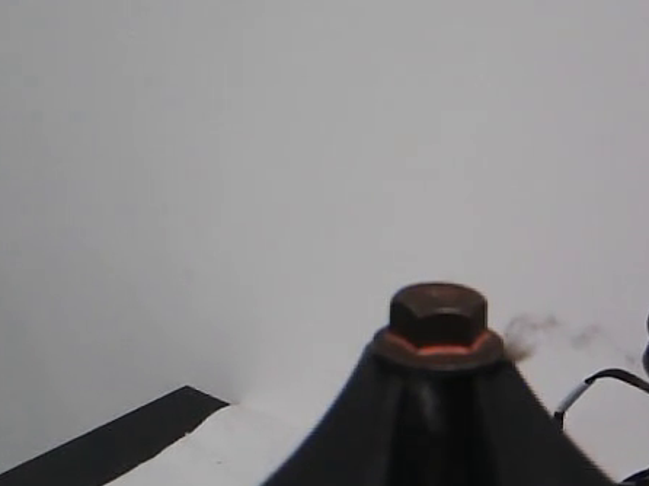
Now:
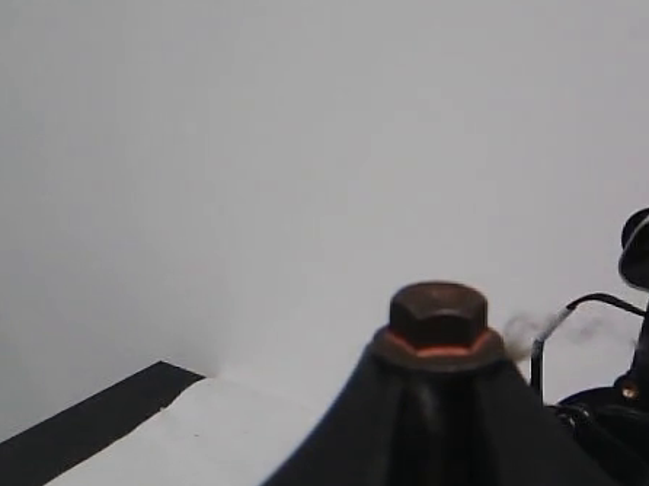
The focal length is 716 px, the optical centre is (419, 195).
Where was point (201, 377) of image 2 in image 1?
[225, 404]
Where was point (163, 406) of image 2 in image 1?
[188, 431]
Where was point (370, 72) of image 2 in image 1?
[403, 108]
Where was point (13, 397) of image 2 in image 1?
[38, 417]
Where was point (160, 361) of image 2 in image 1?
[186, 386]
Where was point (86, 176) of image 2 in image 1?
[122, 201]
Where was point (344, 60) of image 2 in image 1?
[378, 96]
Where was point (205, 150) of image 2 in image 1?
[239, 180]
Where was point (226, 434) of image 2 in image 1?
[247, 462]
